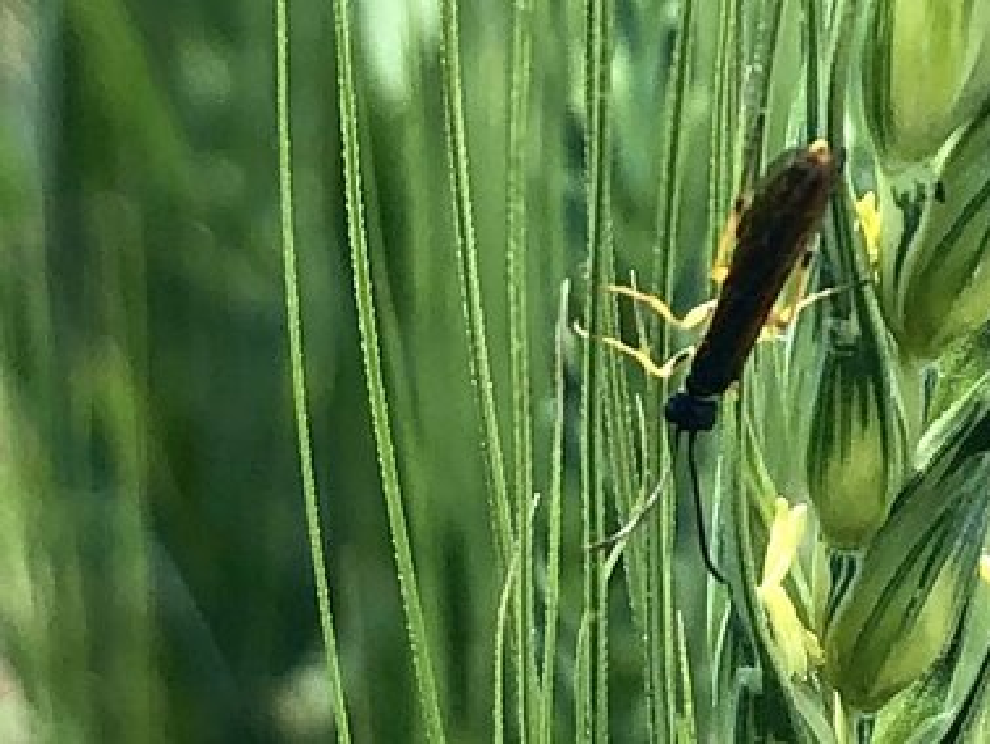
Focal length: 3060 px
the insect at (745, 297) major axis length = 14 mm
